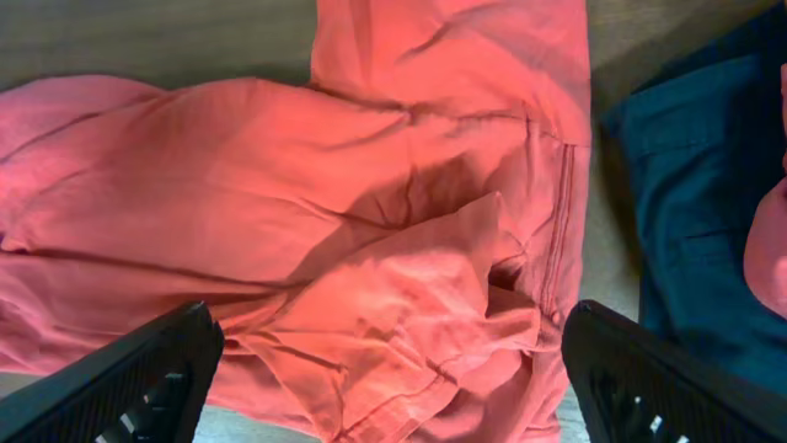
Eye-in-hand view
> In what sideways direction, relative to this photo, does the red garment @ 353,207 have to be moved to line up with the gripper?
right
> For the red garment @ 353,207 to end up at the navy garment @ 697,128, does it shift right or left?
right
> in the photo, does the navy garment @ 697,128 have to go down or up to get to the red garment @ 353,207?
down
